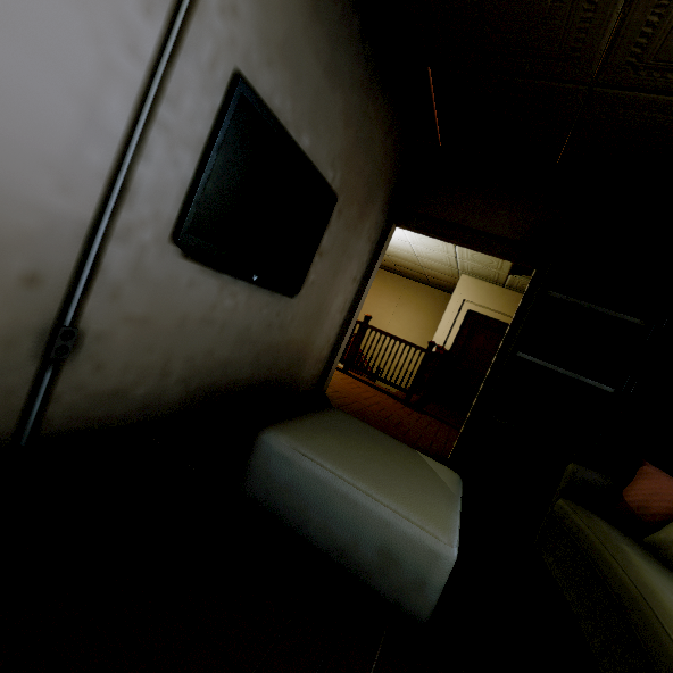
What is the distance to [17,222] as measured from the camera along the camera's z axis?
1.14m

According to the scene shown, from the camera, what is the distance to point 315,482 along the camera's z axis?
151cm

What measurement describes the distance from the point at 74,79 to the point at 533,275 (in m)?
3.67

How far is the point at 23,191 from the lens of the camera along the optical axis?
3.68 feet

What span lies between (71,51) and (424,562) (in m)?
2.06

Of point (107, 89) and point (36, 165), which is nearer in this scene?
point (36, 165)

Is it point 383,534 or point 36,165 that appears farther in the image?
point 383,534

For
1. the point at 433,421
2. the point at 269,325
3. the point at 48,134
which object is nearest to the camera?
the point at 48,134

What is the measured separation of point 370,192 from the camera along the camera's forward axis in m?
3.37

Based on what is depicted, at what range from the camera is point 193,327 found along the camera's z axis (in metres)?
2.05

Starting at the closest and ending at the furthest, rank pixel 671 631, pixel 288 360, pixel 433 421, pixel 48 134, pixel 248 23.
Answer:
pixel 48 134 < pixel 671 631 < pixel 248 23 < pixel 288 360 < pixel 433 421

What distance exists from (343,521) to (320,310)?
2231 millimetres

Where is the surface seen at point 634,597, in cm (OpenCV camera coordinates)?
(113, 99, 142)

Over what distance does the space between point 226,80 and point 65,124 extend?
75 cm

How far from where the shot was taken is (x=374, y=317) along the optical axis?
12.6 meters

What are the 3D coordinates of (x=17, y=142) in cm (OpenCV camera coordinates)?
(-96, -58, 106)

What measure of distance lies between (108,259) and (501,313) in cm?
802

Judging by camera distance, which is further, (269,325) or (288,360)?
(288,360)

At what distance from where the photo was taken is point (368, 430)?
2.23m

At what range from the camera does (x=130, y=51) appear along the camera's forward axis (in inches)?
48.1

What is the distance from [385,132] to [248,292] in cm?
198

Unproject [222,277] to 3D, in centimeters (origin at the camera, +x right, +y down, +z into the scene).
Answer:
(-66, -34, 209)

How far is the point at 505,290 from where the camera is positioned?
8014 mm
